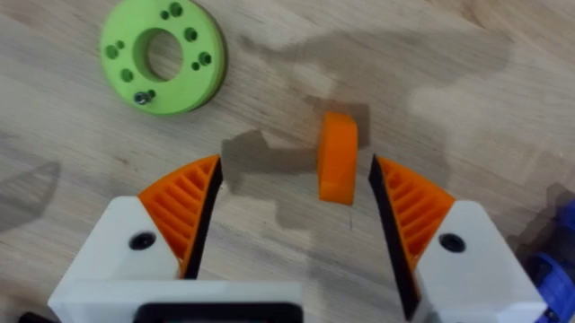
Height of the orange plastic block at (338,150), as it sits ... 9cm
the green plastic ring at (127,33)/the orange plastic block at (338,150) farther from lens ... The green plastic ring
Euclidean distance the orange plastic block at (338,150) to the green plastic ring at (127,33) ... 17cm
